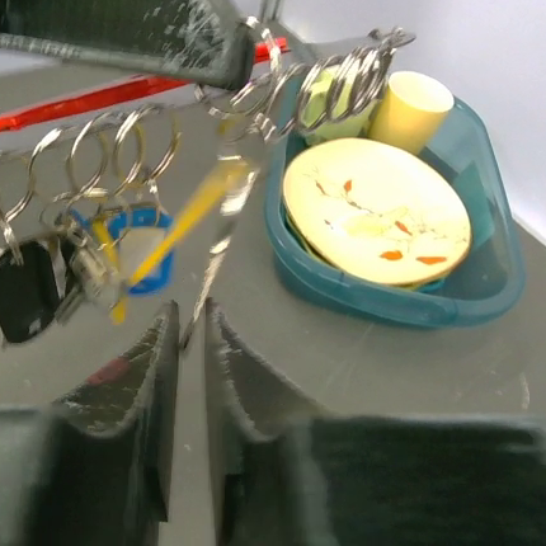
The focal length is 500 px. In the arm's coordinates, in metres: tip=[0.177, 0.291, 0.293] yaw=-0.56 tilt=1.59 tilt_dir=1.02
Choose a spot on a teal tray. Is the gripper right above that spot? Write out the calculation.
Teal tray: pixel (485, 286)
Going straight down, the gripper lands at: (136, 525)
Gap right in the image ≈ 0.309 m
Gap up in the image ≈ 0.197 m
Image right, in the arm's axes = (cos(yaw), sin(yaw)) = (cos(-0.56), sin(-0.56)) = (0.847, -0.531)
Image up, in the arm's axes = (-sin(yaw), cos(yaw)) = (0.531, 0.847)
Move = gap right · image right + gap up · image up = 0.309 · (0.847, -0.531) + 0.197 · (0.531, 0.847) = (0.366, 0.003) m
Goal = tip + move = (0.177, 0.291) + (0.366, 0.003) = (0.543, 0.294) m
Length of the move = √(0.366² + 0.003²) = 0.366 m
Lined up (within 0.02 m)? 0.366 ≥ 0.02, so no
